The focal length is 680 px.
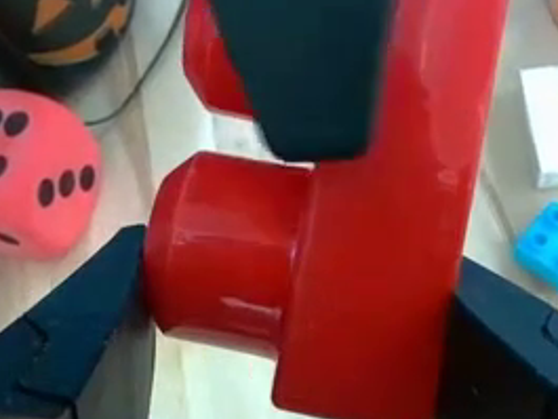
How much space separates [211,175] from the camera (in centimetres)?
9.0

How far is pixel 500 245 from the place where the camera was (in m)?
0.378

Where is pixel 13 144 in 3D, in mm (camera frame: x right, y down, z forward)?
(-149, -36, 372)

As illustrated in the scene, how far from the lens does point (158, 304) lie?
9.0 cm

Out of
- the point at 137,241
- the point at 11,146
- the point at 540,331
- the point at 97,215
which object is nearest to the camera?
the point at 540,331

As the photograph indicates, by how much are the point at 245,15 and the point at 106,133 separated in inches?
16.17

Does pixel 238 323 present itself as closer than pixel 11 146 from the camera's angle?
Yes

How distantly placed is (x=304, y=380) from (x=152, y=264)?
0.077ft

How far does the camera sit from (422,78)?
0.259 ft

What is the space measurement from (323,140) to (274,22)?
13mm

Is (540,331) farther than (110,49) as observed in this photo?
No

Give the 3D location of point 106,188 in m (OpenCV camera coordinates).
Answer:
(-0.114, -0.014, 0.442)

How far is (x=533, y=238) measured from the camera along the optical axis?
0.352 metres

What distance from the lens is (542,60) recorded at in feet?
1.378

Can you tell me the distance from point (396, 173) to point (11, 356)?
0.046 metres

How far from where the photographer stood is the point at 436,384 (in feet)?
0.283

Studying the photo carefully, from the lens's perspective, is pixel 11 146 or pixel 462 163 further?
pixel 11 146

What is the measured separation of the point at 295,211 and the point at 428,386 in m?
0.026

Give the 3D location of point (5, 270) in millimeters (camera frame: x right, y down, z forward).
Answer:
(-176, 39, 430)

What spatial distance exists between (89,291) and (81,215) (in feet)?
1.157

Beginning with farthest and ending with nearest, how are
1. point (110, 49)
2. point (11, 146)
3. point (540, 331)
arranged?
point (110, 49)
point (11, 146)
point (540, 331)

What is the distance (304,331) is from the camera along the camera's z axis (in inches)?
3.27

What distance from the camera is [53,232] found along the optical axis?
1.304ft
